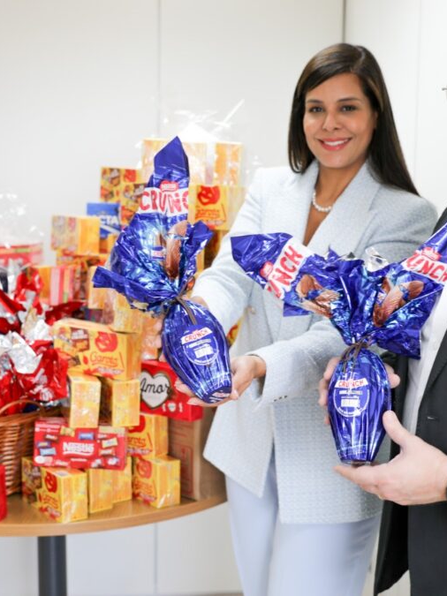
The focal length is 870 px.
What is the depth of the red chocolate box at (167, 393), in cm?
203.7
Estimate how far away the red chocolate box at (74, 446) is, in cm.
197.6
